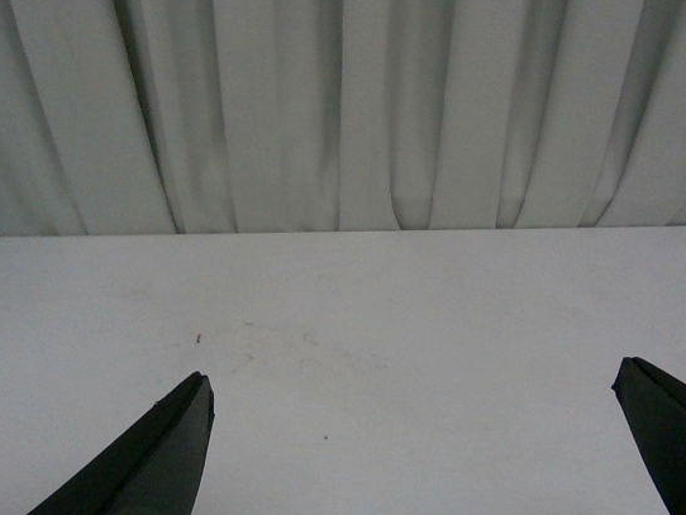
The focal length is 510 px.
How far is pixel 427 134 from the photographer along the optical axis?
601 mm

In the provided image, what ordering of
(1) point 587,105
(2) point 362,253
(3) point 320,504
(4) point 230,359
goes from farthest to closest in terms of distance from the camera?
(2) point 362,253
(1) point 587,105
(4) point 230,359
(3) point 320,504

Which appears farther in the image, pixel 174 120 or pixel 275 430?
pixel 174 120

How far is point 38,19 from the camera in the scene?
0.509 m

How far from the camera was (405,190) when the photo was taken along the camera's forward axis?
63.8 centimetres

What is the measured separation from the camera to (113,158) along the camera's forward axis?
0.600 m

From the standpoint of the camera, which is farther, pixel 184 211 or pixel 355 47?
pixel 184 211

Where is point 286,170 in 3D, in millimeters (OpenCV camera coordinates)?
(-68, -106, 615)

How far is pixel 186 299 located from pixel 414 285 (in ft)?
0.858

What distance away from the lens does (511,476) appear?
36.8cm

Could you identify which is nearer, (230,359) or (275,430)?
(275,430)

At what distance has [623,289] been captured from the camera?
1.928 ft

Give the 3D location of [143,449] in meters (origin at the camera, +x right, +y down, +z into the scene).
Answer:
(-0.030, 0.029, 0.076)

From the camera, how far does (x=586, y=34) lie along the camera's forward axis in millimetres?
522

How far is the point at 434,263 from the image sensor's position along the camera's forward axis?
63.9 centimetres

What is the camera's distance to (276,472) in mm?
373

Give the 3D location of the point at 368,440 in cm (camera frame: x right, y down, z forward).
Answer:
(2.1, 14.6, 39.7)

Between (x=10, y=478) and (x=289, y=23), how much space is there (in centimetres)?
47.4

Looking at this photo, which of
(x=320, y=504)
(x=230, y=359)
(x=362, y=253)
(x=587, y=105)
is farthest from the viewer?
(x=362, y=253)

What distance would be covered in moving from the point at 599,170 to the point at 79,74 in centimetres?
61.0

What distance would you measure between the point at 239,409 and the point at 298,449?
6.7 centimetres

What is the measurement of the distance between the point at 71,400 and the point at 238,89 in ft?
1.156

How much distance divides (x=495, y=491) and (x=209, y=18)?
517mm
